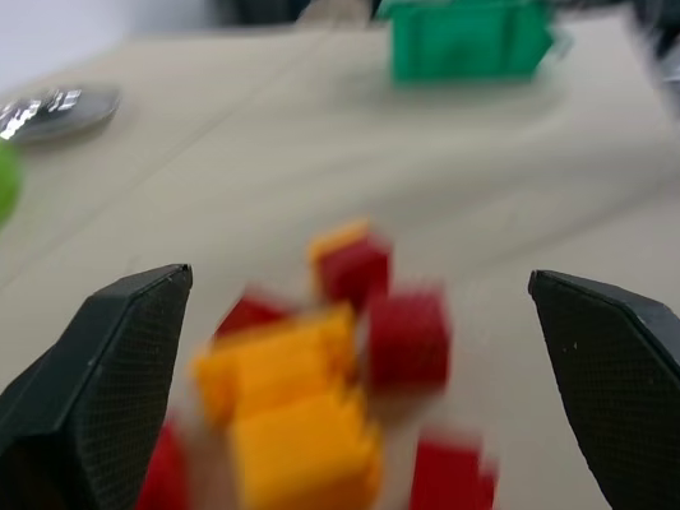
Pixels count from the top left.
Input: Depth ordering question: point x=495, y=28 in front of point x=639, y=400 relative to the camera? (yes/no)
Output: no
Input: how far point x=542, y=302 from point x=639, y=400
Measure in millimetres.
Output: 32
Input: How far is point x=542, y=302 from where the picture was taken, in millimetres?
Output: 100
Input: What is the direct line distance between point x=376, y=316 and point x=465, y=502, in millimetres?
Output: 83
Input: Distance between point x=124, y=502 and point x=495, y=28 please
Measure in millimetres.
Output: 530
